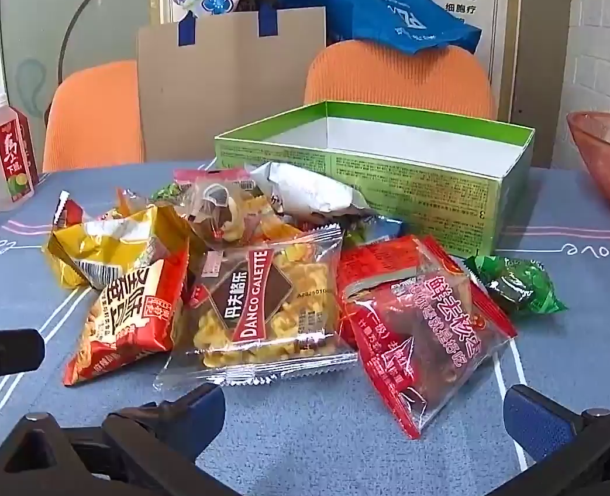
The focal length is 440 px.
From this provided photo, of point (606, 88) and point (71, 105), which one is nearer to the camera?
point (606, 88)

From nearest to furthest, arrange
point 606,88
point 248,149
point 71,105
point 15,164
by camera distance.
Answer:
1. point 248,149
2. point 15,164
3. point 606,88
4. point 71,105

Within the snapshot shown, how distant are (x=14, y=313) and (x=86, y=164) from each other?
2.570 feet

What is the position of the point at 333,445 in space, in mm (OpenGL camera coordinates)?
(11, -89, -182)

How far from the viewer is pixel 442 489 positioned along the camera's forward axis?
15.5cm

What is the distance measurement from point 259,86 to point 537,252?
2.237 ft

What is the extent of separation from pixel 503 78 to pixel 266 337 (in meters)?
1.02

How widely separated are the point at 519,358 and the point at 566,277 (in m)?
0.10

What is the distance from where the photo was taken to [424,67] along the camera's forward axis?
0.71m

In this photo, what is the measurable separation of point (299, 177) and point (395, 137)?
0.749 feet

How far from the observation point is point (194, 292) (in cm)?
24.5

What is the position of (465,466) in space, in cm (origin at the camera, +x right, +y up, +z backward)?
(6.8, -9.5, -16.3)

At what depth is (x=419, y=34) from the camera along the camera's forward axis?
28.44 inches

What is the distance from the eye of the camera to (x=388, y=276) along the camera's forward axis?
0.25m

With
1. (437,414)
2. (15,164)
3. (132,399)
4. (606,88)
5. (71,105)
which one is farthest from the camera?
(71,105)

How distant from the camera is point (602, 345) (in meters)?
0.21

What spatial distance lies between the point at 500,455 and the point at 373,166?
22.0 centimetres

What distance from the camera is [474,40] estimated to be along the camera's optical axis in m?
0.79

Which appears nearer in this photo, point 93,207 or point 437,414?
point 437,414

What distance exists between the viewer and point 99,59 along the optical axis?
3.665ft

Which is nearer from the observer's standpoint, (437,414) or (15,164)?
(437,414)

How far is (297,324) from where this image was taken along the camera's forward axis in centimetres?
21.1

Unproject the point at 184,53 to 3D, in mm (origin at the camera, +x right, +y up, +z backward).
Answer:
(-262, 404, -825)
